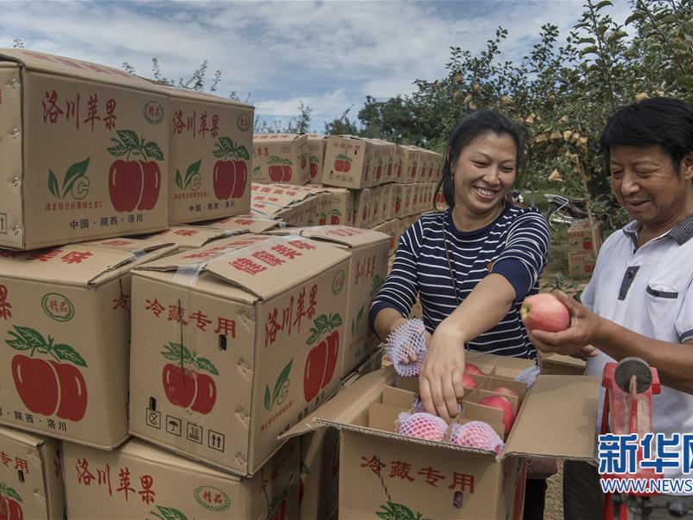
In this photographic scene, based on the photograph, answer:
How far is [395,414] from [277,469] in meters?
0.37

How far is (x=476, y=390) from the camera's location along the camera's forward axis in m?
1.36

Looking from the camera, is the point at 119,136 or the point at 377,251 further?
the point at 377,251

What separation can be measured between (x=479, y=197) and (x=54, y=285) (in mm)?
1169

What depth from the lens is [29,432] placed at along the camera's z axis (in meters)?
1.48

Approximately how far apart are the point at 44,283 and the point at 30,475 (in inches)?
21.3

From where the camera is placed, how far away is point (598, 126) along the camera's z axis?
4.67 metres

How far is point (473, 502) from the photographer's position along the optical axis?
108 centimetres

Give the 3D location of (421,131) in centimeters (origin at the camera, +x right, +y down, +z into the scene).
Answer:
(275, -472, 2095)

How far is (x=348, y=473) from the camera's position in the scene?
117 centimetres

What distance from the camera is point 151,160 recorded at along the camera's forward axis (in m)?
1.69

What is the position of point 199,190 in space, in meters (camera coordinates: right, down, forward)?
(-0.50, -0.24, 1.95)

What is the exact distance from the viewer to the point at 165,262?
4.45 ft

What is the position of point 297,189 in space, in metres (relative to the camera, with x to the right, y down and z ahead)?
(-0.31, -0.45, 3.68)

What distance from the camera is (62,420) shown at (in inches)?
55.1

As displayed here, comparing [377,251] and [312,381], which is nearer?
[312,381]

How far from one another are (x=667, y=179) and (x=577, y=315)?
0.45 meters

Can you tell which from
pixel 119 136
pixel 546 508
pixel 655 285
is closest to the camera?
pixel 655 285

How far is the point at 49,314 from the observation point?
4.35 ft

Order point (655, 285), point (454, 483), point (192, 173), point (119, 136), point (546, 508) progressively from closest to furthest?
point (454, 483), point (655, 285), point (119, 136), point (192, 173), point (546, 508)

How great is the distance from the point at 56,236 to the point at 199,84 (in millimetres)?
9141

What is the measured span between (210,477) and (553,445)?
2.48 ft
